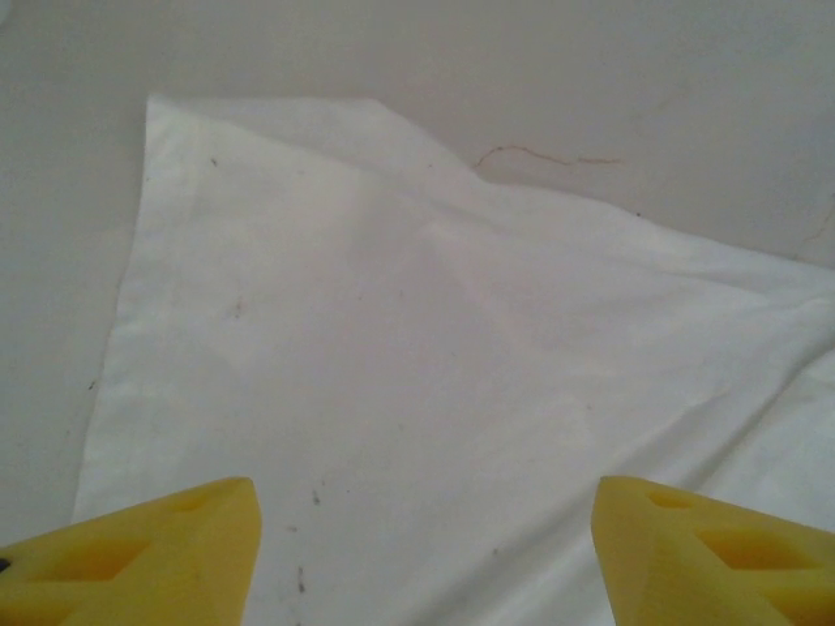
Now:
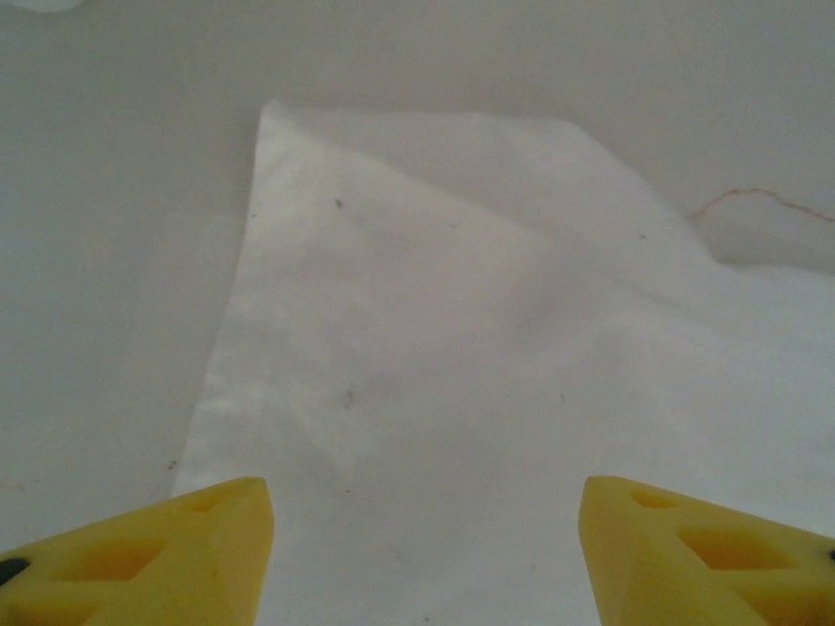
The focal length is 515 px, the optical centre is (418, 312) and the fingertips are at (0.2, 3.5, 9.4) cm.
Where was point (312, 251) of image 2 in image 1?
[196, 200]
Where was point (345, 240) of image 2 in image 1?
[221, 189]
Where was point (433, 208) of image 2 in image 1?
[285, 160]
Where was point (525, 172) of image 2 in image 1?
[348, 132]
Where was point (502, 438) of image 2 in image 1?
[361, 329]
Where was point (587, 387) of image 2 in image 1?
[418, 283]
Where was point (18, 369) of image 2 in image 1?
out of view
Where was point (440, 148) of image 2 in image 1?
[285, 118]
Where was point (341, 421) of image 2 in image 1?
[234, 329]
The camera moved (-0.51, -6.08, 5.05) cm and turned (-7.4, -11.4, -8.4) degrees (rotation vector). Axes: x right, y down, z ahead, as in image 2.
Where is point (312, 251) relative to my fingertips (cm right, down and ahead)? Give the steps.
In image 1: (196, 200)
Lens distortion: small
Corrected for the turn = (196, 200) rotated by (7.4, 11.4, 8.4) degrees = (326, 113)
Shift in y = 113 - 251 = -138 px
Pixels from centre = 113 - 312 = -199 px
Depth = (focal length * move down - pixels from centre * move ahead) / shift = (515 * (-6.08) - (-199) * 5.05) / (-138) = (-3131.2 - (-1004.95)) / (-138) = -2126.25 / (-138) = 15.4 cm
Right of the camera = (x - centre x) * depth / focal length = (312 - 418) * 15.4 / 515 = -3.2 cm
Down from the camera = (y - centre y) * depth / focal length = (251 - 312) * 15.4 / 515 = -1.8 cm
Offset = (right, down, depth) - fingertips = (-3.2, -1.8, 15.4) - (0.2, 3.5, 9.4) = (-3.4, -5.3, 6.0) cm
Would closing now pinch that exact spot? no
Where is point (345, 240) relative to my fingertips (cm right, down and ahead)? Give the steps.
In image 1: (221, 189)
Lens distortion: small
Corrected for the turn = (221, 189) rotated by (7.4, 11.4, 8.4) degrees = (350, 104)
Shift in y = 104 - 240 = -136 px
Pixels from centre = 104 - 312 = -208 px
Depth = (focal length * move down - pixels from centre * move ahead) / shift = (515 * (-6.08) - (-208) * 5.05) / (-136) = (-3131.2 - (-1050.4)) / (-136) = -2080.8 / (-136) = 15.3 cm
Right of the camera = (x - centre x) * depth / focal length = (345 - 418) * 15.3 / 515 = -2.2 cm
Down from the camera = (y - centre y) * depth / focal length = (240 - 312) * 15.3 / 515 = -2.1 cm
Offset = (right, down, depth) - fingertips = (-2.2, -2.1, 15.3) - (0.2, 3.5, 9.4) = (-2.4, -5.6, 5.9) cm
Would closing now pinch that exact spot? no
